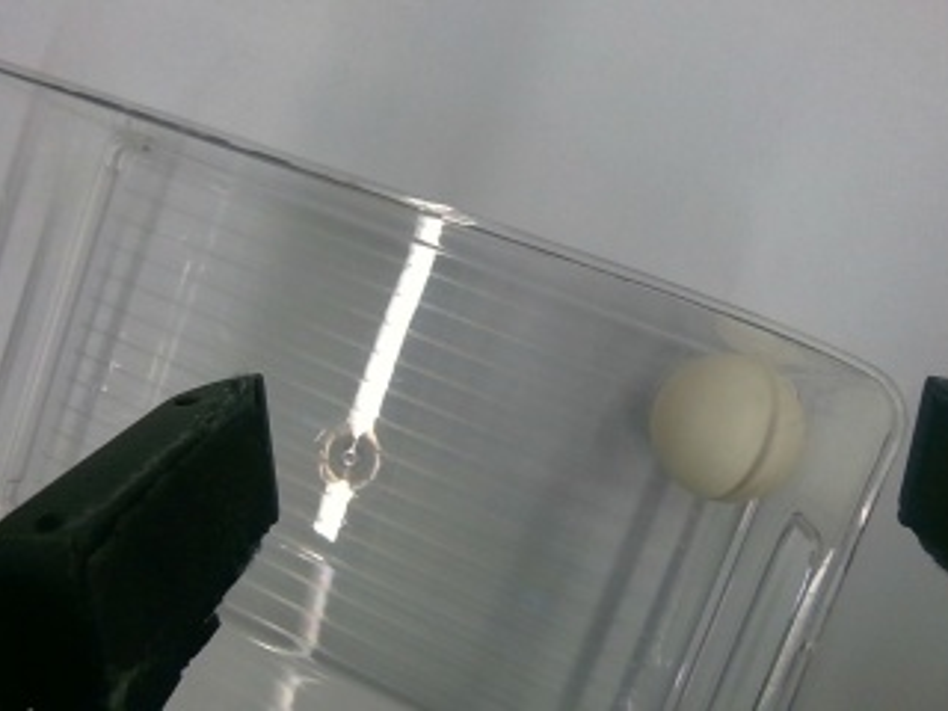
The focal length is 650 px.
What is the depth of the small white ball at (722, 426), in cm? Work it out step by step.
True size ~ 4.0 cm
Endpoints: (650, 426), (804, 426)
Size in the image = 804 - 650 = 154 px
Depth = focal length * true size / size in the image = 650 * 4.0 / 154 = 16.9 cm
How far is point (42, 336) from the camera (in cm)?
25.2
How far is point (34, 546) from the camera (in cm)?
5.4
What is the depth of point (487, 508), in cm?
21.8
